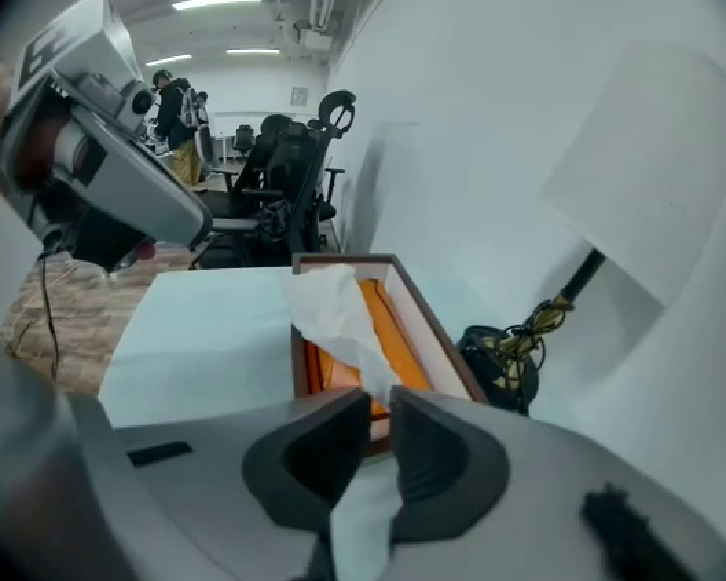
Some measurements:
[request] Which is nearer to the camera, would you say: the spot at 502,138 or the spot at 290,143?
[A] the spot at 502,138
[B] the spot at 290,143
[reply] A
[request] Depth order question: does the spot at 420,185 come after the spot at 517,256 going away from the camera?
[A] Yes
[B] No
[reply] A
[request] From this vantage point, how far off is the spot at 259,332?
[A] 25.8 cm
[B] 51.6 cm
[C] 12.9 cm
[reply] A
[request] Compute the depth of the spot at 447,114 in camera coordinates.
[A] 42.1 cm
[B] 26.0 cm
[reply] A
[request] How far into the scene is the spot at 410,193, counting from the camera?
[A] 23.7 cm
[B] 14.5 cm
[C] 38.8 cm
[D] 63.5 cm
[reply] D
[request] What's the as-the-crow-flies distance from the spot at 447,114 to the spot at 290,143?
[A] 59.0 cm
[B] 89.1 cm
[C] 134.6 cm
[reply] C
